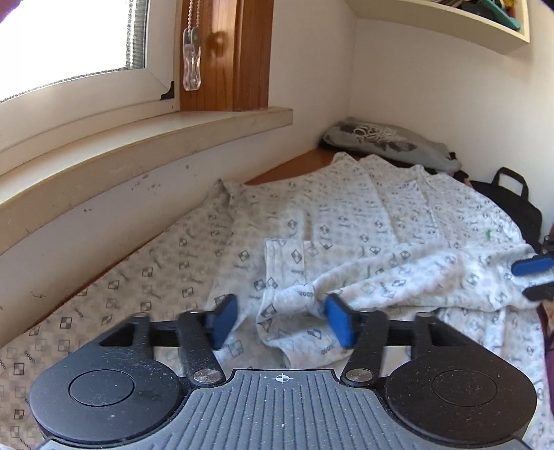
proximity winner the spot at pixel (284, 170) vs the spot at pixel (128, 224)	the spot at pixel (128, 224)
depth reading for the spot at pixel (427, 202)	36 cm
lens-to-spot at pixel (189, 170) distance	28 cm
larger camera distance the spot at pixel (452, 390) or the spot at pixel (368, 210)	the spot at pixel (368, 210)
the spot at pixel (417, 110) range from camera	71 cm
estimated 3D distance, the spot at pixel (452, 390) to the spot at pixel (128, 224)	26 cm
